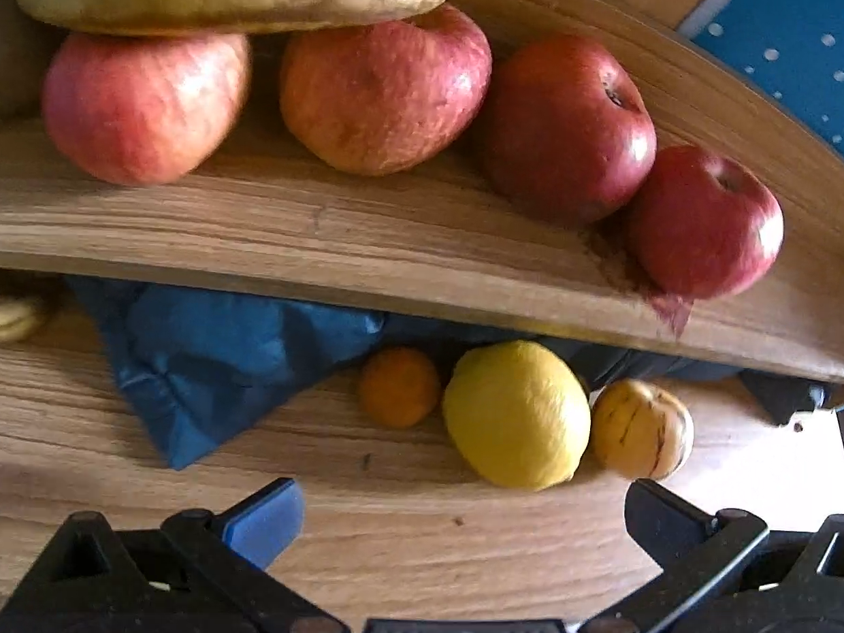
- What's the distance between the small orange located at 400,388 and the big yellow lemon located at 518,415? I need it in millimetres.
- 47 millimetres
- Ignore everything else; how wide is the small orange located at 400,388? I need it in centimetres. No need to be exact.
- 3 centimetres
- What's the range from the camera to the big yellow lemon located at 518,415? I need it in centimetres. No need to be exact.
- 18 centimetres
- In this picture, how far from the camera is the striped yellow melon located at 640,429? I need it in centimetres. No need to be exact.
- 21 centimetres
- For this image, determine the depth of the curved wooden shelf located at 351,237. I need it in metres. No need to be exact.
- 0.16 metres
